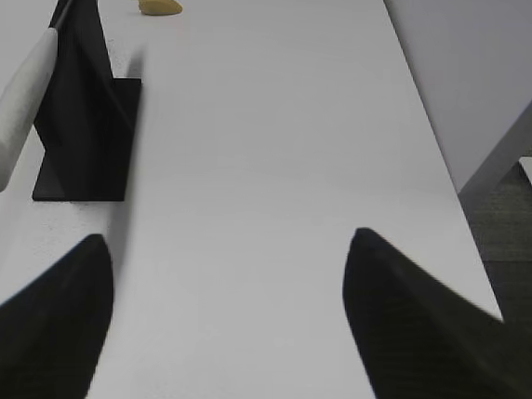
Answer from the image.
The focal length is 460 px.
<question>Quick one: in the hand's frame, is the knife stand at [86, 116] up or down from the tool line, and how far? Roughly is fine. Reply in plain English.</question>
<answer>Move the gripper 0.04 m down.</answer>
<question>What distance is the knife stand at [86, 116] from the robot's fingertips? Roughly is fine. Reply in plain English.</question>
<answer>About 0.31 m.</answer>
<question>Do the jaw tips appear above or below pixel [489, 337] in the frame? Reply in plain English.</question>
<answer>The jaw tips appear above pixel [489, 337] in the frame.</answer>
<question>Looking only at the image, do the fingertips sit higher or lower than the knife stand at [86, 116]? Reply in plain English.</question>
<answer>In the image, the fingertips appear lower than the knife stand at [86, 116].</answer>
